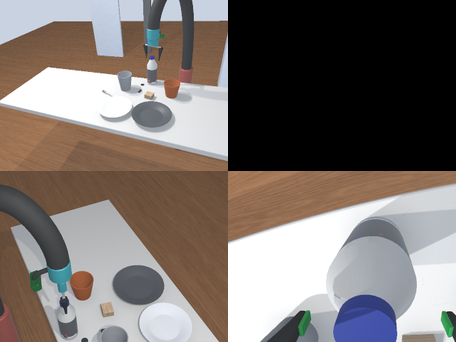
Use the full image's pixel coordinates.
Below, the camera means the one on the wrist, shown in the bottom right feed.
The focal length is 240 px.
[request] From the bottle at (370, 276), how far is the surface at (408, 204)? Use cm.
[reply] 16 cm
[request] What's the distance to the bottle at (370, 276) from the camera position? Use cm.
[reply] 13 cm
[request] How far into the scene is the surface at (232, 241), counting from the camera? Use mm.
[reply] 314 mm
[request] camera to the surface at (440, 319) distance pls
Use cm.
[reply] 30 cm
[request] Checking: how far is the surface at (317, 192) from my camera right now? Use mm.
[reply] 1049 mm
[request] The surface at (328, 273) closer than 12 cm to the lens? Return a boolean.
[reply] false
